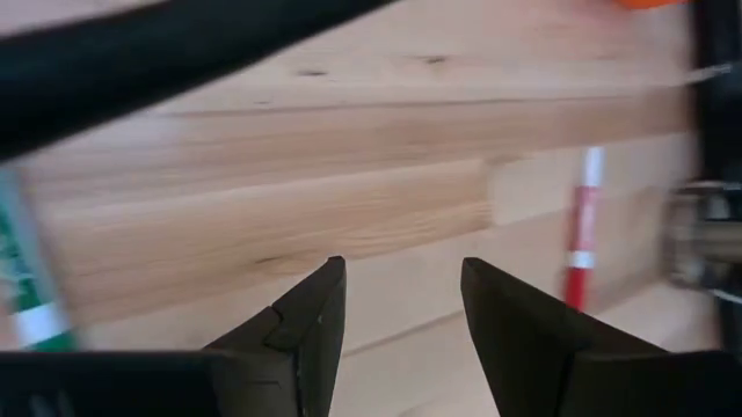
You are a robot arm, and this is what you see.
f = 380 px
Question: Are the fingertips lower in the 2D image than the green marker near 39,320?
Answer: No.

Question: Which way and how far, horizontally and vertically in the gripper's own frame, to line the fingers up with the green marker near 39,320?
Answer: It's 122 mm left and 22 mm down in the gripper's frame.

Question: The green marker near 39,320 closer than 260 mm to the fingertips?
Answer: Yes

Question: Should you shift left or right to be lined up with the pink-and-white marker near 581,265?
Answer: The pink-and-white marker near 581,265? right.

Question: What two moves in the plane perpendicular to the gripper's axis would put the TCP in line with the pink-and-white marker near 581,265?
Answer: It's 137 mm right and 71 mm down.

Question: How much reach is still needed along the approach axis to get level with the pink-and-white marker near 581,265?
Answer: Estimated 140 mm.

